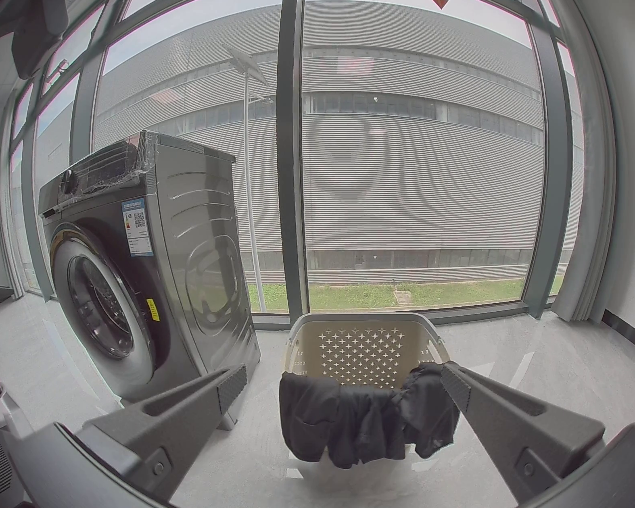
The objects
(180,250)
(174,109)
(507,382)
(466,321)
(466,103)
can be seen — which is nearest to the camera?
(180,250)

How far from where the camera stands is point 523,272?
94.9 cm

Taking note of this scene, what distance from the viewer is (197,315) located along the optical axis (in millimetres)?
461

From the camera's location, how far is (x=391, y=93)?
2.494 ft

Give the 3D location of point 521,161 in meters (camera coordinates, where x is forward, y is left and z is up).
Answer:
(0.773, -1.091, 0.527)

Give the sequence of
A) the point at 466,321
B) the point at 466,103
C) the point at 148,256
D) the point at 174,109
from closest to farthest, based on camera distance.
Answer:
the point at 148,256
the point at 466,103
the point at 174,109
the point at 466,321

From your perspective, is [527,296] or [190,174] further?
[527,296]

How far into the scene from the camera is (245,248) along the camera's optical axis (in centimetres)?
101.9

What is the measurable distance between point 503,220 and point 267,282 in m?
1.323

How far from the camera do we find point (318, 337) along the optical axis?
0.600m

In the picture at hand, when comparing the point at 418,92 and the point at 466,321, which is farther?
the point at 466,321

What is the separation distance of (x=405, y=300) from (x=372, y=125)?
2.920ft

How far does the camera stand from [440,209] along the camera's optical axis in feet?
2.956

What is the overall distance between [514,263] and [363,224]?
98.8cm

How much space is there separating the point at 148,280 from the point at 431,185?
1.079 meters

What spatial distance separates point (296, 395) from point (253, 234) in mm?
786

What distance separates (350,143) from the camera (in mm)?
852

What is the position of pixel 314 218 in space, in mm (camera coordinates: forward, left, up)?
(963, 17, 163)

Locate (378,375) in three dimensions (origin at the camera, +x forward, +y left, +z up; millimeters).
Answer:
(619, -198, -410)

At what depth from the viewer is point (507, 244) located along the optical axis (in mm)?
914

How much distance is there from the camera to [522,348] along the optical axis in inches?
26.89

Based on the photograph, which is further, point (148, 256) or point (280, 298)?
point (280, 298)

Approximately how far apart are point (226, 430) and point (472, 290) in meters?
1.348
